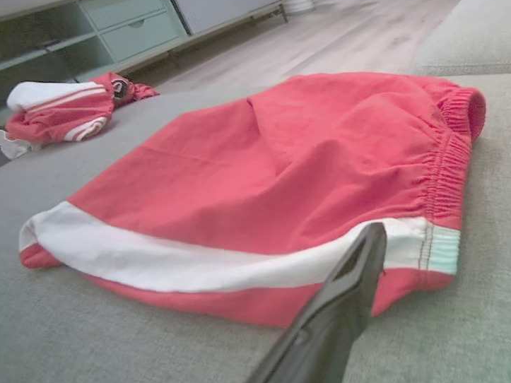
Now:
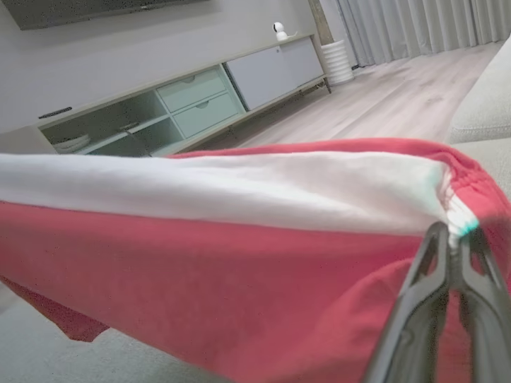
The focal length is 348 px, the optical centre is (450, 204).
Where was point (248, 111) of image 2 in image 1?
[190, 35]
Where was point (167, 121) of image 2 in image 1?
[95, 40]
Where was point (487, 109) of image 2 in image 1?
[455, 44]
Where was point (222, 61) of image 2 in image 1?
out of view
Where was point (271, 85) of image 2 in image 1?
[217, 8]
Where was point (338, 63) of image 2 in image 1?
out of view
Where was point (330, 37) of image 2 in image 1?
out of view
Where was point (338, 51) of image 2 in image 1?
out of view
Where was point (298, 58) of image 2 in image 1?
out of view
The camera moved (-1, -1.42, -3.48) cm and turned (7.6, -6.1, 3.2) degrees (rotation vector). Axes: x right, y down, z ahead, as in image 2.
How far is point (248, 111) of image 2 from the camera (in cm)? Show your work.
In image 1: (190, 35)
Lens distortion: too large to triangulate
Depth by eye ≈ 228.5 cm
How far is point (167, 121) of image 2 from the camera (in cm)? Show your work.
In image 1: (95, 40)
Lens distortion: too large to triangulate
Depth by eye ≈ 184.0 cm
